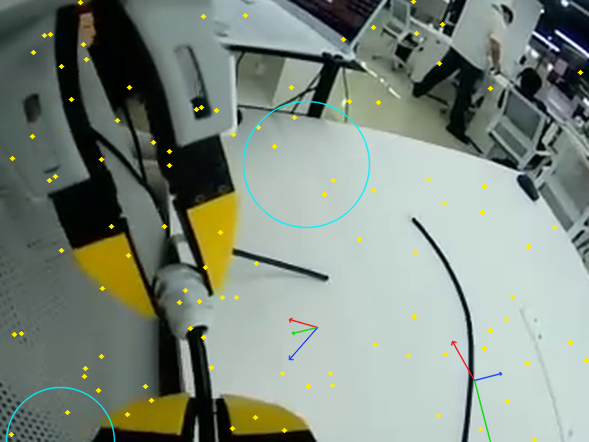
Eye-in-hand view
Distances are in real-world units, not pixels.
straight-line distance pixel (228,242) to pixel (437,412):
0.346 meters
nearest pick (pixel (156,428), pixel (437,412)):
pixel (156,428)
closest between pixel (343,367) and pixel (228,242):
pixel (228,242)
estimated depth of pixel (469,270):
0.530 meters
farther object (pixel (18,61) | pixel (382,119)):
pixel (382,119)
